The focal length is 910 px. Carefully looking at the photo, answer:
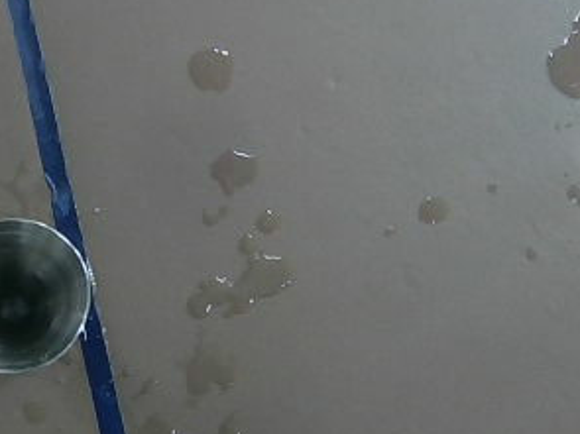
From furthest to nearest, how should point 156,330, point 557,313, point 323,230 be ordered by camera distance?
point 557,313, point 323,230, point 156,330

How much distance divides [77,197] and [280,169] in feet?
0.32

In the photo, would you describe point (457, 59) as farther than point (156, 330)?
Yes

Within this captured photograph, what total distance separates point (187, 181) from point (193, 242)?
2.8 centimetres

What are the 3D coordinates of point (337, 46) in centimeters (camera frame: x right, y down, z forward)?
(2.3, -8.4, 45.2)

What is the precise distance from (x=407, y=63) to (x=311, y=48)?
0.05m

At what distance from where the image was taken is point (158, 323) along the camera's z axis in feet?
1.32

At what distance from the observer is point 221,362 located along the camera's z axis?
0.41m

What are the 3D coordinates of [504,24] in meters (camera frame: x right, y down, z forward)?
(0.108, -0.099, 0.482)

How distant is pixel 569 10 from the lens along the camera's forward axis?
495mm

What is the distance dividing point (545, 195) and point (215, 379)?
190 mm

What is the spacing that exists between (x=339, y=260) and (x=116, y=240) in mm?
104

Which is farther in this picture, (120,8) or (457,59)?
(457,59)

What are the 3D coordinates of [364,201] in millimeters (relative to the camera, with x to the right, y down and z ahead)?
(35, -8, 442)

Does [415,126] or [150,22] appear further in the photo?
[415,126]

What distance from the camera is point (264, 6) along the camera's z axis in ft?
1.46

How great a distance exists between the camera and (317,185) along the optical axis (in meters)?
0.44

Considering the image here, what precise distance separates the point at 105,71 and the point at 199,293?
0.365ft

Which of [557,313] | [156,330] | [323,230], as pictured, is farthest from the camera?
[557,313]

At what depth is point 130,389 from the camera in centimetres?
39.4

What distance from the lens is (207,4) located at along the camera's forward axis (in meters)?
0.44

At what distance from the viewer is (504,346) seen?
0.45 metres

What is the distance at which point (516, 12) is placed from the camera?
0.49 metres
